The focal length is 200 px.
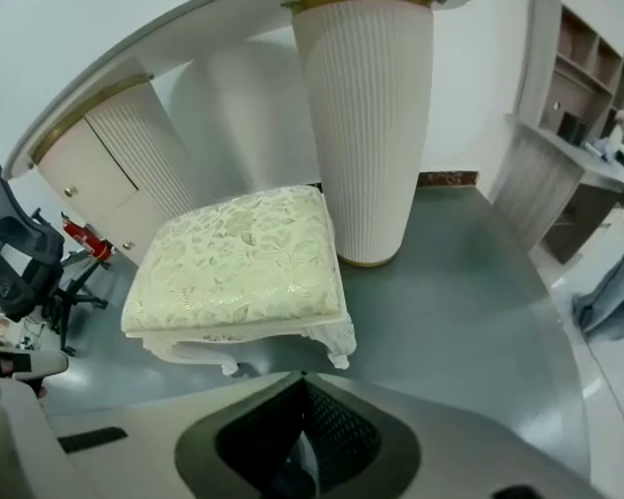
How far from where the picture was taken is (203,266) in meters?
0.247

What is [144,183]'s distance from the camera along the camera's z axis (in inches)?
15.80

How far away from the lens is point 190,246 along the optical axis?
0.279 m

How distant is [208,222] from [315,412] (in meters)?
0.314

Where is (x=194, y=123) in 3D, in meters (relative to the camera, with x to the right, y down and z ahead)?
(-0.461, -0.520, 0.682)

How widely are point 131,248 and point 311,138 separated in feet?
2.445

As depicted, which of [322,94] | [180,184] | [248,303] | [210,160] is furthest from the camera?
[210,160]

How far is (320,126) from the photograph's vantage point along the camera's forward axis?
435 mm

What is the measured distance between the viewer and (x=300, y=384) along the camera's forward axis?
8.9 centimetres

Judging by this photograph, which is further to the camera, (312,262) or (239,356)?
(239,356)

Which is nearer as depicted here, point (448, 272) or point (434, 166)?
point (448, 272)

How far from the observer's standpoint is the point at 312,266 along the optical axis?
0.743ft

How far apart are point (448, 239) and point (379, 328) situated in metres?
0.470

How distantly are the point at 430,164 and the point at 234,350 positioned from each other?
1.133 metres

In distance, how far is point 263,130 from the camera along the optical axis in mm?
743

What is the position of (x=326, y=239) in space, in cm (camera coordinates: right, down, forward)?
(1.8, -1.3, 26.1)

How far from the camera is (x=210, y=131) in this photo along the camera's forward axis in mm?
719

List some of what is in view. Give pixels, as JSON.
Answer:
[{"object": "curved white dressing desk", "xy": [208, 12]}]
